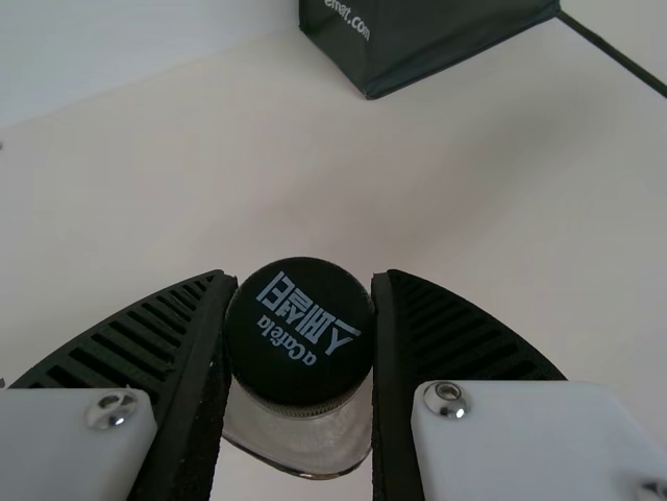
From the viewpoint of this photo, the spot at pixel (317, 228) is thirty-three centimetres away.
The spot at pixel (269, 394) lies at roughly ten centimetres from the camera.
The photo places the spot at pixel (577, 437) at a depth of six centimetres.
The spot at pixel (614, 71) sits forty-four centimetres from the camera.
